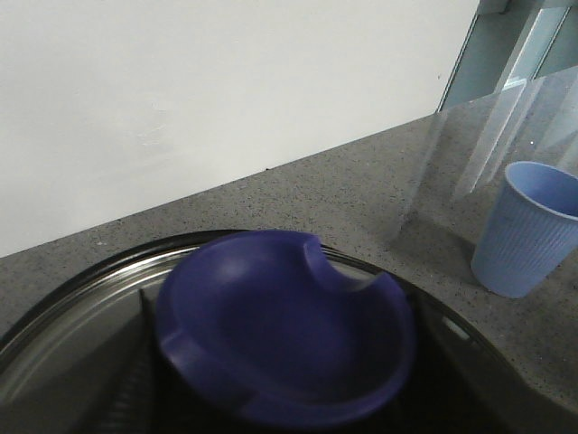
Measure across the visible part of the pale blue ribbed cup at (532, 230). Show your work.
Physical size ≈ 11.8 cm
Endpoints: (508, 296), (556, 168)
Size in pixels = √((556 − 508)² + (296 − 168)²) = 137 px
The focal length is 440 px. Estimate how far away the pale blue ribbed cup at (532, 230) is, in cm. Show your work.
Depth = focal length × physical size / size in pixels = 440 × 11.8 / 137 = 37.9 cm
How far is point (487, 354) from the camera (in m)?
0.085
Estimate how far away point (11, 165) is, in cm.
30.6
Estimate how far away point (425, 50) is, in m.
0.584
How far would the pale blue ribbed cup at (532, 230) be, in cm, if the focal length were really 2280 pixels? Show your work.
Depth = focal length × physical size / size in pixels = 2280 × 11.8 / 137 = 196.4 cm
